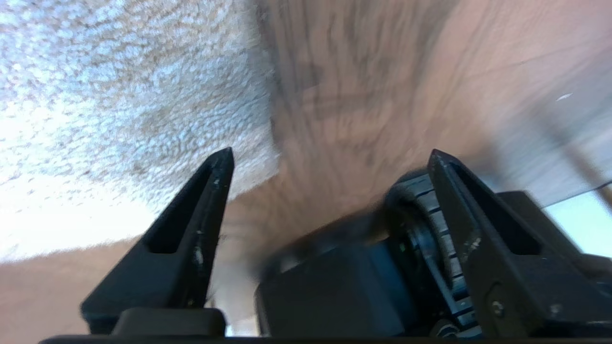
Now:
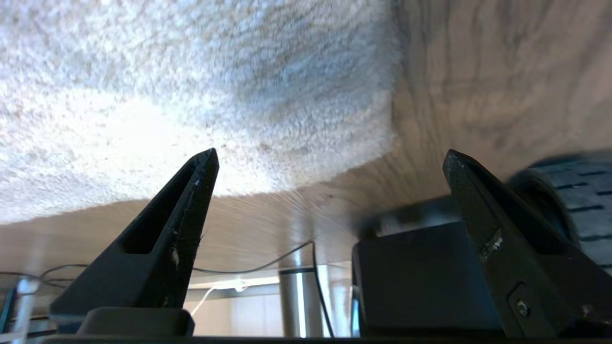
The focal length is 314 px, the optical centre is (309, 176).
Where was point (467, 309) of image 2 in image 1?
[371, 322]
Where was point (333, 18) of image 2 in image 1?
[201, 19]
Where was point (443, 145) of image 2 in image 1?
[323, 165]
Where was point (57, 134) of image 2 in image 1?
out of view
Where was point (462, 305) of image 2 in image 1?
[366, 319]
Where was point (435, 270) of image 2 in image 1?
[337, 292]
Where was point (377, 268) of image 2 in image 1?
[282, 306]
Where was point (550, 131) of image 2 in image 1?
[404, 147]
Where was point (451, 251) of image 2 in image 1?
[348, 269]
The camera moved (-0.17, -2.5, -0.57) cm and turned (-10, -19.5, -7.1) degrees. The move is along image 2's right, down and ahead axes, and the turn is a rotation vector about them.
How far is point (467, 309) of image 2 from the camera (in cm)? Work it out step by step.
Same point in image 1: (371, 322)
Lens distortion: small
With the camera's turn undone = (371, 322) rotated by (10, 19.5, 7.1) degrees = (468, 286)
Shift in y = 286 - 309 = -23 px
Pixels from centre = 286 - 176 = 110 px
Depth = (focal length * move down - pixels from centre * move ahead) / shift = (314 * (-2.5) - 110 * (-0.57)) / (-23) = (-785 - (-62.7)) / (-23) = -722.3 / (-23) = 31.4 cm
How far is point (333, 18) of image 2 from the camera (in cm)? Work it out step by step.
Same point in image 1: (201, 19)
Lens distortion: small
With the camera's turn undone = (201, 19) rotated by (10, 19.5, 7.1) degrees = (331, -54)
Shift in y = -54 - 18 = -72 px
Pixels from centre = -54 - 176 = -230 px
Depth = (focal length * move down - pixels from centre * move ahead) / shift = (314 * (-2.5) - (-230) * (-0.57)) / (-72) = (-785 - 131.1) / (-72) = -916.1 / (-72) = 12.7 cm
